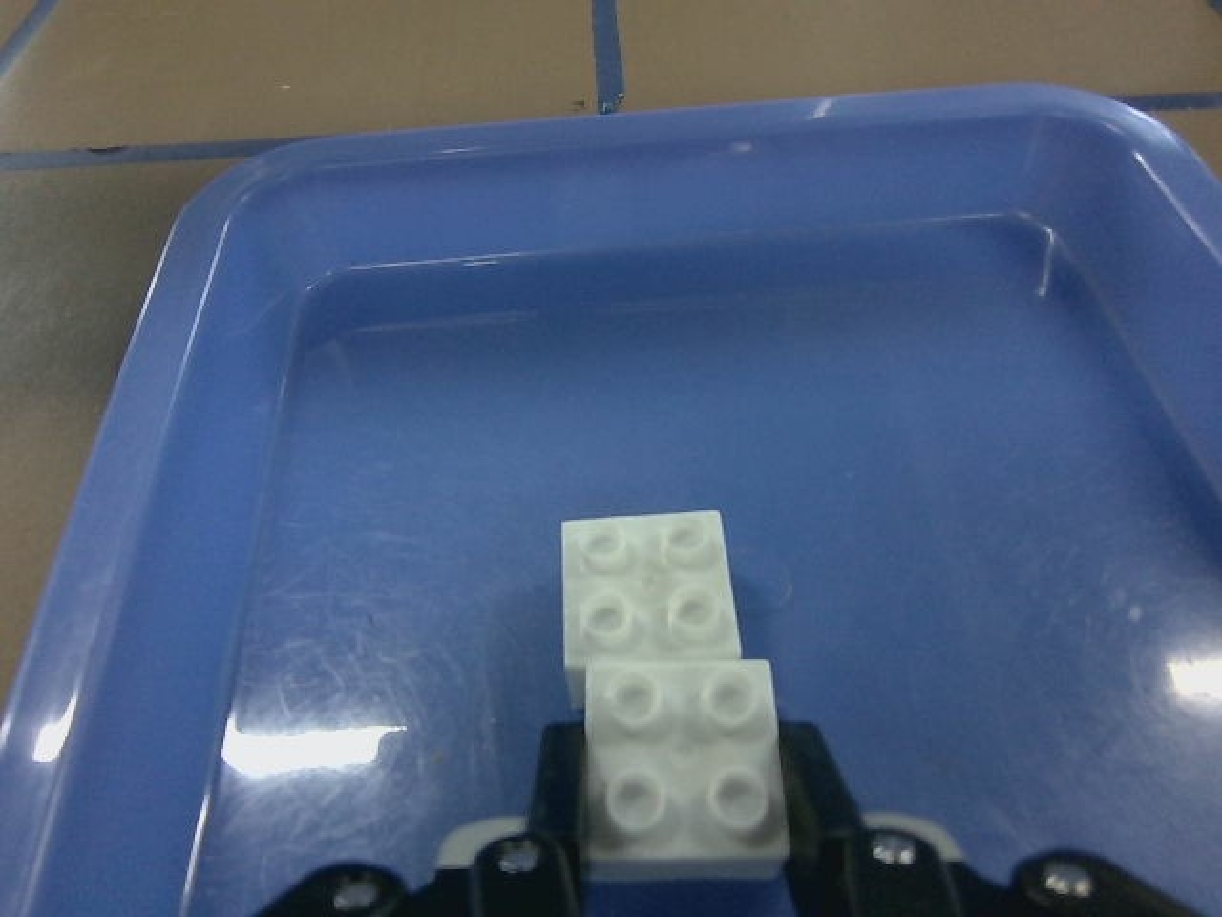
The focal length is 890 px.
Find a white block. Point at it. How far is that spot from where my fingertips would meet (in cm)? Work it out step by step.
Where the fingertips would meet: pixel (680, 778), depth ≈ 16.0 cm
White block: pixel (684, 797), depth ≈ 14.3 cm
Forward = object depth − fingertip depth = 14.3 − 16.0 = -1.7 cm
Right of the fingertips ≈ -0.1 cm
Down from the fingertips ≈ -0.3 cm
Distance = √(forward² + right² + down²) = √((-1.7)² + (-0.1)² + (-0.3)²) = 1.7 cm
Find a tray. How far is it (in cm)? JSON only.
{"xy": [905, 333], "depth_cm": 23.5}
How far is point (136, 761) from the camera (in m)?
0.16
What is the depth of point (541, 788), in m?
0.14
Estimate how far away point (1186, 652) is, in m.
0.18
